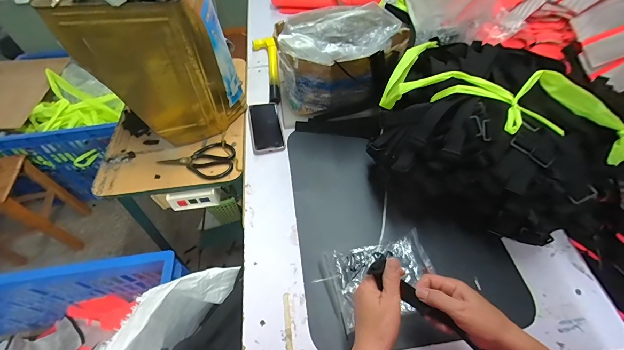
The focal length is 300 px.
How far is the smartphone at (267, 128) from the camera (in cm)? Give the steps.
Edges: (260, 104), (270, 151)
True size across the view ≈ 12.5 cm
Apparent size = √((270 - 260)² + (151 - 104)²) = 48 px
Depth = focal length · true size / apparent size = 300 · 12.5 / 48 = 78.1 cm
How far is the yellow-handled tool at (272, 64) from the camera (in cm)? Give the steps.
Edges: (260, 38), (279, 103)
True size across the view ≈ 20.2 cm
Apparent size = √((279 - 260)² + (103 - 38)²) = 68 px
Depth = focal length · true size / apparent size = 300 · 20.2 / 68 = 89.1 cm
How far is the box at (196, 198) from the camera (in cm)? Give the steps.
Edges: (168, 202), (220, 196)
True size across the view ≈ 12.3 cm
Apparent size = √((220 - 168)² + (202 - 196)²) = 52 px
Depth = focal length · true size / apparent size = 300 · 12.3 / 52 = 71.0 cm
